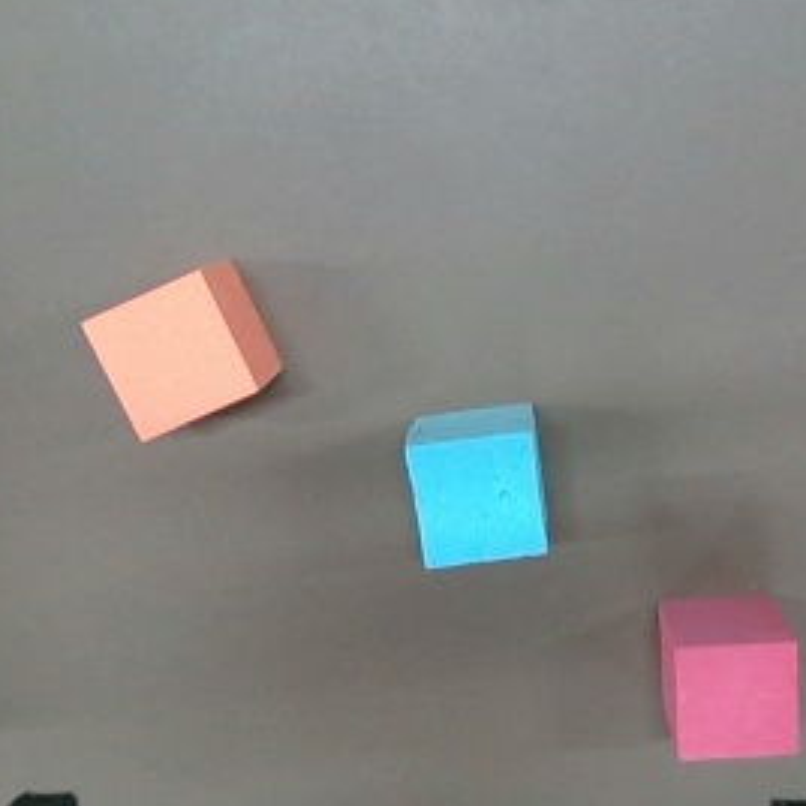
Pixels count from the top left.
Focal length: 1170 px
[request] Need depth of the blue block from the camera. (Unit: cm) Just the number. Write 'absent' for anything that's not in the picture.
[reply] 52.4
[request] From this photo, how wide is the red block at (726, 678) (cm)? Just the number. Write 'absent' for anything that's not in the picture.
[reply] 6.5
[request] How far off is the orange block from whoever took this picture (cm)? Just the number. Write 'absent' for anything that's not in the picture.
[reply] 51.6
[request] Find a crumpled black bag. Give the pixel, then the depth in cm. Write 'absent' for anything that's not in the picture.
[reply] absent
